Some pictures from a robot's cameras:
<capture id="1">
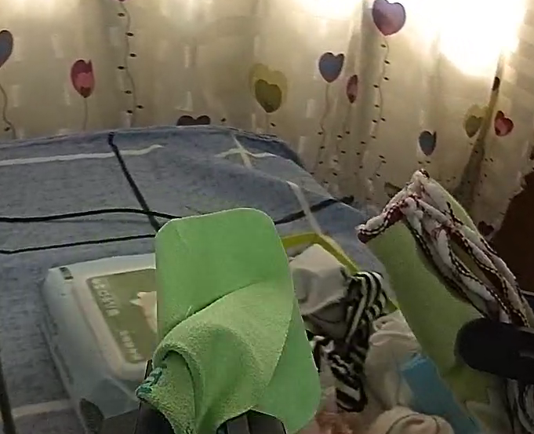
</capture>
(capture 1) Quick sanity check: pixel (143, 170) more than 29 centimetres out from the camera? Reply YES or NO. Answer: YES
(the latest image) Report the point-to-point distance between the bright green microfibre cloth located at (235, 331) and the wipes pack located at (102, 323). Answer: Approximately 16.3 centimetres
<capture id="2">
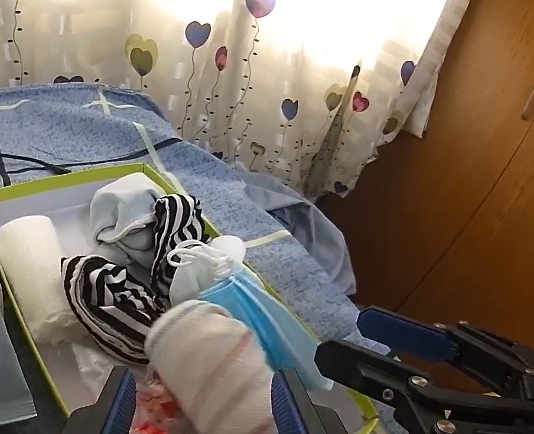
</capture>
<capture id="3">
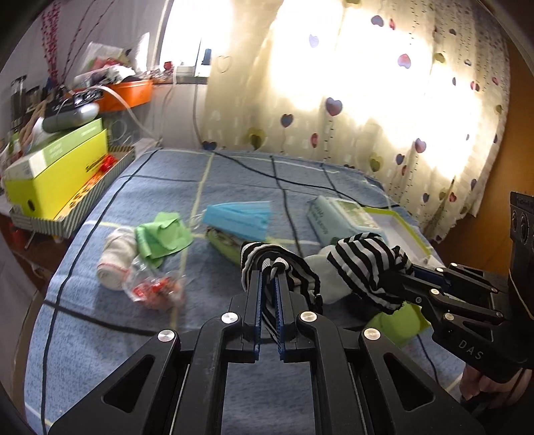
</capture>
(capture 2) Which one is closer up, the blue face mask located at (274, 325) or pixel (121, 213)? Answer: The blue face mask located at (274, 325)
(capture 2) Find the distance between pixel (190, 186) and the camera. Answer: Approximately 36.7 centimetres
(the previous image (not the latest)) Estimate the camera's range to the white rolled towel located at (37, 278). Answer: Approximately 18.1 centimetres
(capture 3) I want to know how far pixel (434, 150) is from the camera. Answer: Approximately 61.0 centimetres
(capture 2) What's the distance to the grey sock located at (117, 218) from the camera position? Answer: Approximately 23.7 centimetres
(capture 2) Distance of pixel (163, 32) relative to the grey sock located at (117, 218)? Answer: Approximately 41.8 centimetres
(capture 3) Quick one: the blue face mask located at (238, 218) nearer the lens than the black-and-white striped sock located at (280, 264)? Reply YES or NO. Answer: NO
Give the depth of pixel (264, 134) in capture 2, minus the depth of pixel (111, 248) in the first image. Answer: 40.4 centimetres
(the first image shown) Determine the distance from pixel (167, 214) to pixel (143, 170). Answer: Approximately 9.5 centimetres
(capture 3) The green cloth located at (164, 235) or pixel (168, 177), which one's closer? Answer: The green cloth located at (164, 235)
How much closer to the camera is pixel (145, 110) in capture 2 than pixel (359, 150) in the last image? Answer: 15.8 centimetres
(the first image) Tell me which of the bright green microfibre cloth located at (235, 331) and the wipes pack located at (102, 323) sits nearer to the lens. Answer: The bright green microfibre cloth
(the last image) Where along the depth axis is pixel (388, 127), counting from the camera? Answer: Approximately 60.1 centimetres
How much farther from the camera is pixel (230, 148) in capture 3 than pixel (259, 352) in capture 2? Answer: 45.3 centimetres
